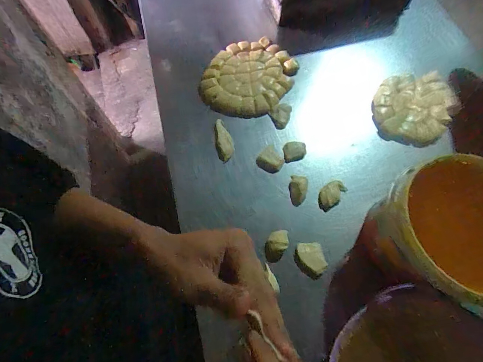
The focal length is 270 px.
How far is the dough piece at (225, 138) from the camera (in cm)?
60.8
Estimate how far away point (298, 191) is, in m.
0.57
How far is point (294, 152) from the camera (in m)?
0.60
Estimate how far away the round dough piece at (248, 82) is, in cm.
67.6
